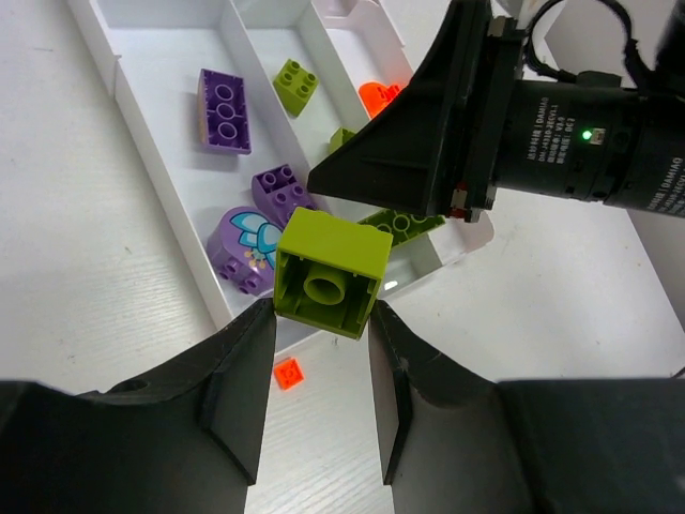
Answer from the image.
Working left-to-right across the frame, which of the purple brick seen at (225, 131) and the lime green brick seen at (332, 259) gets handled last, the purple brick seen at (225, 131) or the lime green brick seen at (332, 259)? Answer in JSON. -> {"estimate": "the lime green brick"}
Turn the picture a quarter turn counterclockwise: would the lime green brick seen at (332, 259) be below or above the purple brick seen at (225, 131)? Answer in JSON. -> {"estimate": "above"}
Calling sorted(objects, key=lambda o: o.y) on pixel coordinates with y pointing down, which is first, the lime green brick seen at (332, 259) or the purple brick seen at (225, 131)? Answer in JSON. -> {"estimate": "the purple brick"}
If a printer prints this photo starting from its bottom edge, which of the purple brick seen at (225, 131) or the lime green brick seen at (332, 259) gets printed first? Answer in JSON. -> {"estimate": "the lime green brick"}
